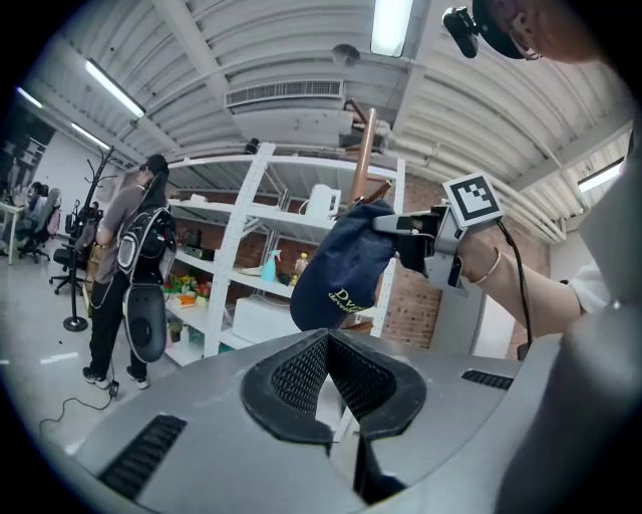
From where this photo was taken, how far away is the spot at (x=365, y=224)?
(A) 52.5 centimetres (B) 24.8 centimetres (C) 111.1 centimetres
(B) 24.8 centimetres
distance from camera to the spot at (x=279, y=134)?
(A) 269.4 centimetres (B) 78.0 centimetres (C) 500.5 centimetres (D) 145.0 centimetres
(D) 145.0 centimetres
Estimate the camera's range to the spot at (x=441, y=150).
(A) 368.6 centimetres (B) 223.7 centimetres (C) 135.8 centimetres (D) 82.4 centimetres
(C) 135.8 centimetres
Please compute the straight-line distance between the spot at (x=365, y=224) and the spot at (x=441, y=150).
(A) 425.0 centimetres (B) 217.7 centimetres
(B) 217.7 centimetres
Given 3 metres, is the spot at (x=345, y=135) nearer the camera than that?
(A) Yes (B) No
(A) Yes
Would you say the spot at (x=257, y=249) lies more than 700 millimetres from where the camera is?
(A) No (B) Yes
(B) Yes
